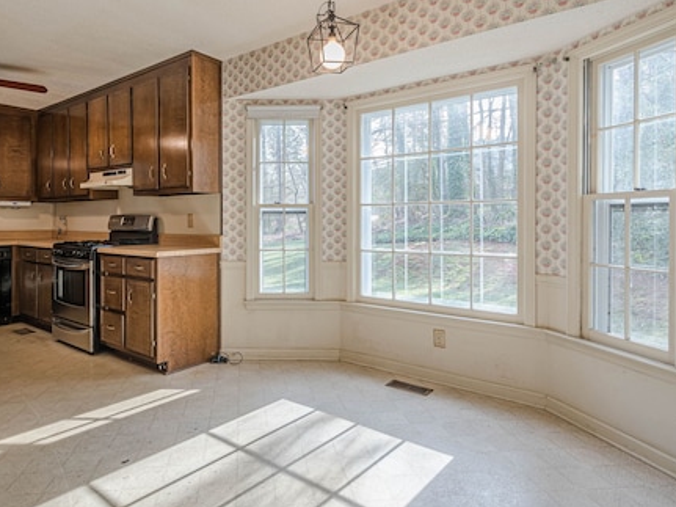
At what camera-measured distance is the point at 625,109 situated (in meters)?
2.56

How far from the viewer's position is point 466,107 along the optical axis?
10.5 feet

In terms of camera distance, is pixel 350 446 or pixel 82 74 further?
pixel 82 74

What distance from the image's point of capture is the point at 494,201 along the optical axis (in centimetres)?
312

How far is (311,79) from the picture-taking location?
3122 millimetres

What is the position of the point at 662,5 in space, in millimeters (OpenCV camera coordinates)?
(1484, -1155, 2231)

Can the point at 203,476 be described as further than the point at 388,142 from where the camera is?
No

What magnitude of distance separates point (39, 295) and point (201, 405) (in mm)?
2758

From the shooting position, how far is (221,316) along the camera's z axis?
3.71 meters

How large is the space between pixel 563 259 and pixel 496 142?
2.78ft

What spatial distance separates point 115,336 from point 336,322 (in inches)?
70.5

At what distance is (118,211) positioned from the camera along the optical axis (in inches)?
179

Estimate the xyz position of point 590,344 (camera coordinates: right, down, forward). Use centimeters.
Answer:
(135, 48, 271)

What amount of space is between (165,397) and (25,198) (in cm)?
356

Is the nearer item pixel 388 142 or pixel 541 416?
pixel 541 416

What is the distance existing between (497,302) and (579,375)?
0.62 metres

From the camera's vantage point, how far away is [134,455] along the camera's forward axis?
2183 millimetres

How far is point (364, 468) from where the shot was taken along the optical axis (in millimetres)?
2216

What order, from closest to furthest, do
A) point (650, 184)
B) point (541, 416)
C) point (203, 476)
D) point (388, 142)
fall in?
point (203, 476) → point (650, 184) → point (541, 416) → point (388, 142)

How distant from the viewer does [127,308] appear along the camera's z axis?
11.3 ft

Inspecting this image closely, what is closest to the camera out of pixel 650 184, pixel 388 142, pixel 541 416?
pixel 650 184

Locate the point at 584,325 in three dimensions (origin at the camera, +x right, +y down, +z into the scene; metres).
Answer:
(1.36, 0.39, 2.79)

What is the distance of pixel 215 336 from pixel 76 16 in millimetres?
2540
